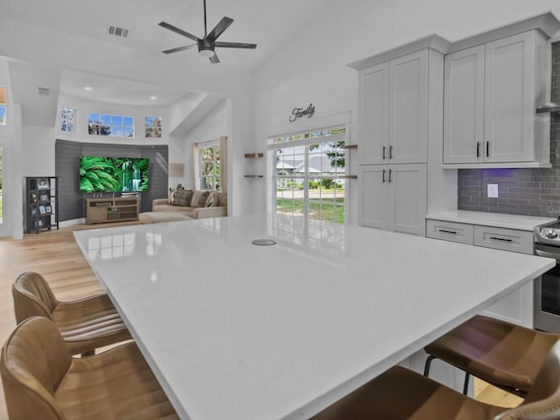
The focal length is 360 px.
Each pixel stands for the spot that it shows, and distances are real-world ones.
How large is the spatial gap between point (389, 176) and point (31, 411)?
3427mm

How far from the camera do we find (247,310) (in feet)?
3.02

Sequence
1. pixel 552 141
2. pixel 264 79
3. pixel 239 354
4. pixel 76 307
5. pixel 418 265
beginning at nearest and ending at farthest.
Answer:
pixel 239 354 → pixel 418 265 → pixel 76 307 → pixel 552 141 → pixel 264 79

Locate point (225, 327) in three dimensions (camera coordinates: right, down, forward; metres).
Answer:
(-0.12, 0.27, 0.82)

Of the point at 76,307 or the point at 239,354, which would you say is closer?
the point at 239,354

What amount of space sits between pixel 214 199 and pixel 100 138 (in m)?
4.14

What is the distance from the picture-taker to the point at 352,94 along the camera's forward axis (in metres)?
4.77

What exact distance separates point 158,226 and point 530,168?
10.3 ft

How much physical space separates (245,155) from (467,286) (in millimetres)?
5843

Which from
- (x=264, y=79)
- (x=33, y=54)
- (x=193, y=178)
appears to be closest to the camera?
(x=33, y=54)

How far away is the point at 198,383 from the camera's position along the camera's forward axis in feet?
1.96

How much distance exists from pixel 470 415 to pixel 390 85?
3.23m

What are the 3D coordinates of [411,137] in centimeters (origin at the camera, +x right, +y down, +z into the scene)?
(124, -69, 344)

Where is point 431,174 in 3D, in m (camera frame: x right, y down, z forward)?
(1.39, -0.32, 3.35)

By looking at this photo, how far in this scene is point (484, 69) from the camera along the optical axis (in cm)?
312

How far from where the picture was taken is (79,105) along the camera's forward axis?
8941mm

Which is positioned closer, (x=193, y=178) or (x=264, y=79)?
(x=264, y=79)

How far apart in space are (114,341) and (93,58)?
4.96 m

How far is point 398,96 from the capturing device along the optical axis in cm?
353

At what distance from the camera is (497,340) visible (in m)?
1.40

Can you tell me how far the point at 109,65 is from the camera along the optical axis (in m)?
5.21

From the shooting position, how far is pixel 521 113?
2.93 m

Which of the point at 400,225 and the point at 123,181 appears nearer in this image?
the point at 400,225
